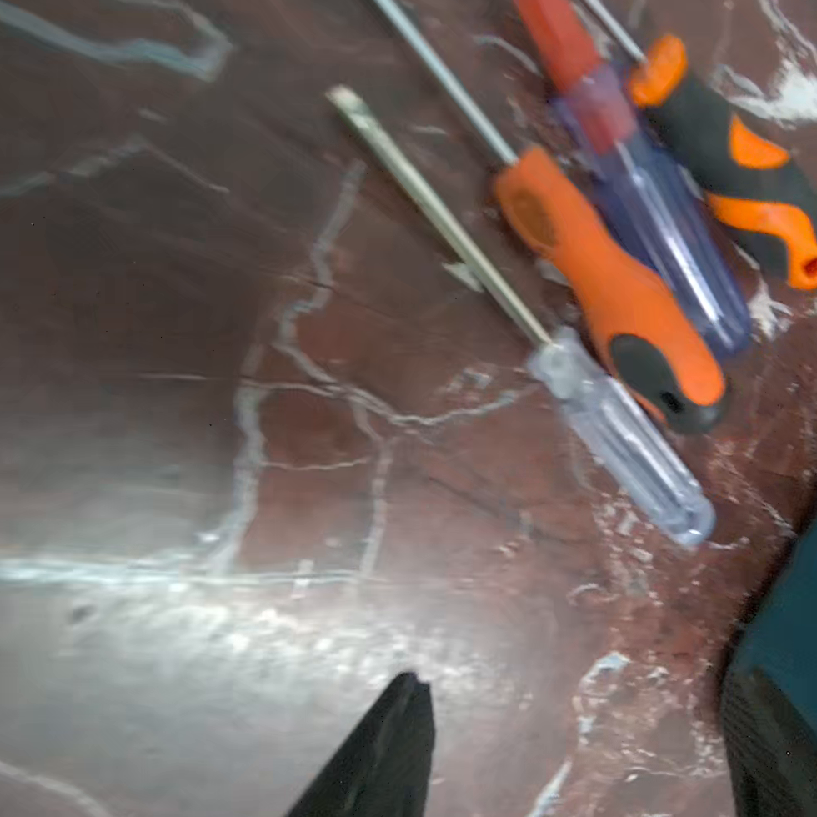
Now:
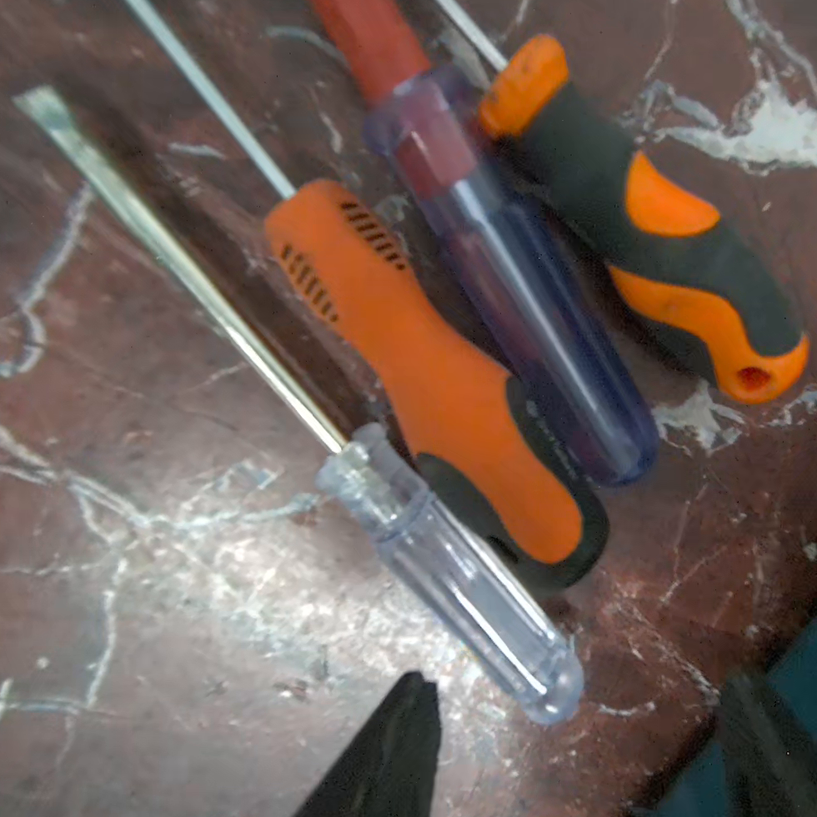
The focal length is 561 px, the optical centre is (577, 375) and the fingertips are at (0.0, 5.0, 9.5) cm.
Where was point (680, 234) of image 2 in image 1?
[768, 167]
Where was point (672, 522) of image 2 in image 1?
[750, 394]
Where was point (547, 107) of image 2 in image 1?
[677, 85]
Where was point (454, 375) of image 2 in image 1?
[632, 277]
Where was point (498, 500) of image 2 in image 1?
[674, 363]
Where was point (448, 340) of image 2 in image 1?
[623, 254]
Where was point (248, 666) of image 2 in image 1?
[477, 535]
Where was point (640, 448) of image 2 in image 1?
[743, 328]
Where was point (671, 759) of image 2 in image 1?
[760, 581]
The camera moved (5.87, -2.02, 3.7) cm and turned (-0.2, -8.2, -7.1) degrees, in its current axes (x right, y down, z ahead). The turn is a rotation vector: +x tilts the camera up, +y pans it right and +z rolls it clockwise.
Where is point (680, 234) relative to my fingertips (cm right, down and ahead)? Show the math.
Match in image 1: (768, 167)
Lens distortion: small
Without the rotation = (768, 167) rotated by (0.2, 8.2, 7.1) degrees = (890, 183)
Disparity in x = 890 - 680 = 210 px
Pixels from centre = 890 - 577 = 313 px
Depth = (focal length * move right - pixels from centre * move ahead) / disparity = (561 * 5.87 - 313 * 3.7) / 210 = (3293.07 - 1158.1) / 210 = 2134.97 / 210 = 10.2 cm
Right of the camera = (x - centre x) * depth / focal length = (680 - 577) * 10.2 / 561 = 1.9 cm
Down from the camera = (y - centre y) * depth / focal length = (234 - 375) * 10.2 / 561 = -2.6 cm
From the fingertips = (right, down, depth) - fingertips = (1.9, -2.6, 10.2) - (0.0, 5.0, 9.5) = (1.9, -7.6, 0.7) cm
If I closed now, would that point be between the fingertips? no
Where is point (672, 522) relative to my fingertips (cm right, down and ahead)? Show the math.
Match in image 1: (750, 394)
Lens distortion: small
Without the rotation = (750, 394) rotated by (0.2, 8.2, 7.1) degrees = (839, 421)
Disparity in x = 839 - 672 = 167 px
Pixels from centre = 839 - 577 = 262 px
Depth = (focal length * move right - pixels from centre * move ahead) / disparity = (561 * 5.87 - 262 * 3.7) / 167 = (3293.07 - 969.4) / 167 = 2323.67 / 167 = 13.9 cm
Right of the camera ~ 2.3 cm
Down from the camera ~ 3.4 cm
From the fingertips = (right, down, depth) - fingertips = (2.3, 3.4, 13.9) - (0.0, 5.0, 9.5) = (2.3, -1.6, 4.4) cm
If I closed now, would that point be between the fingertips? no
